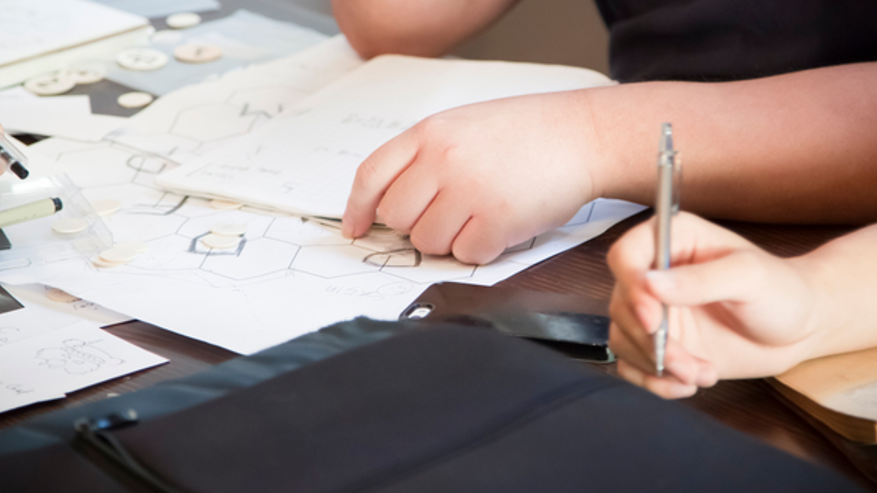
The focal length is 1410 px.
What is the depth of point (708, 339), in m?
0.67
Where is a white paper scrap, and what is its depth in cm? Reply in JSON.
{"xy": [29, 371], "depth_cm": 73.5}
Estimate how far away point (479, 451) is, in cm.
56.2
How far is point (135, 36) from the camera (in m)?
1.28
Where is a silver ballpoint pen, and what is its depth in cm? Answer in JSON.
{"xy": [664, 232], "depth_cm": 63.4}
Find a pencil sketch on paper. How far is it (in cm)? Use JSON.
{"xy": [269, 243], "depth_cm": 88.0}
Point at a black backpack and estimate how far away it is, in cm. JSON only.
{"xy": [394, 486], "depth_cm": 54.6}
